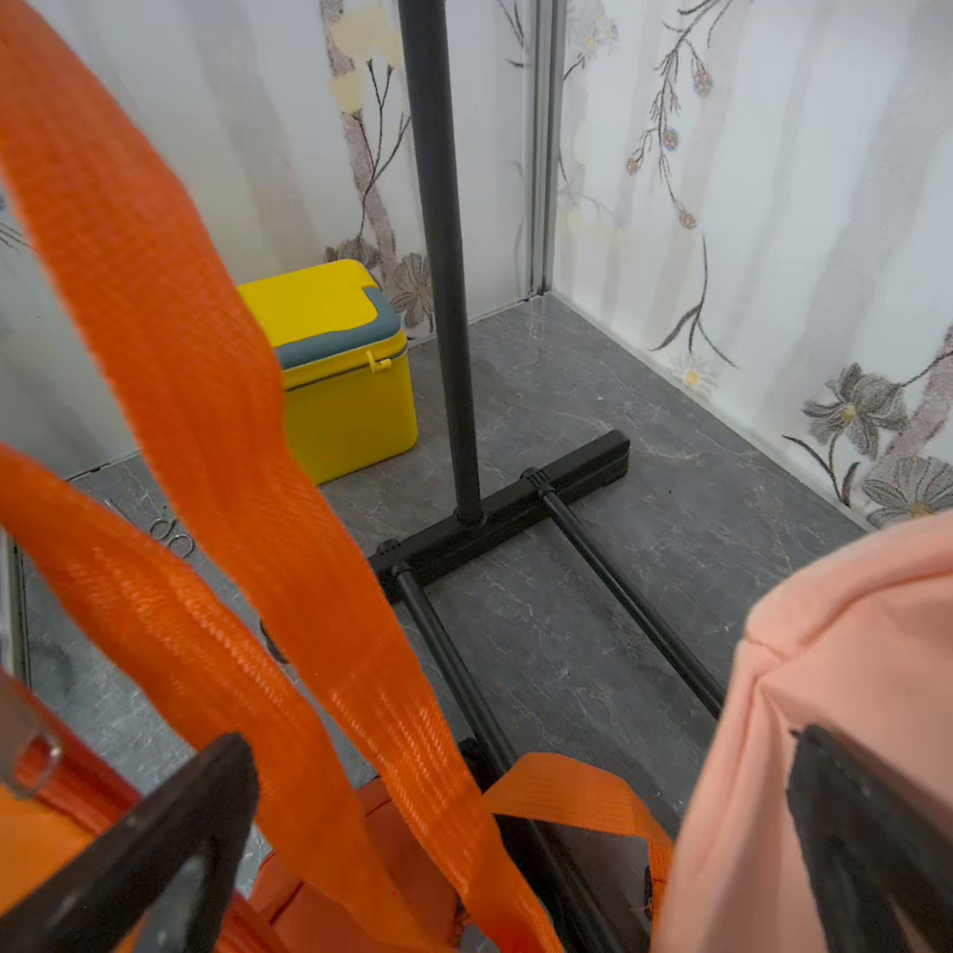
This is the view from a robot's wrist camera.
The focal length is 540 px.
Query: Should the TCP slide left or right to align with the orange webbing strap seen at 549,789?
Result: right
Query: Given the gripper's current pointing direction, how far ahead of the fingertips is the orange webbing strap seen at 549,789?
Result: 162 mm
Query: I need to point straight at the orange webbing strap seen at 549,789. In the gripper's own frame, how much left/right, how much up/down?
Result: 24 mm right, then 246 mm down
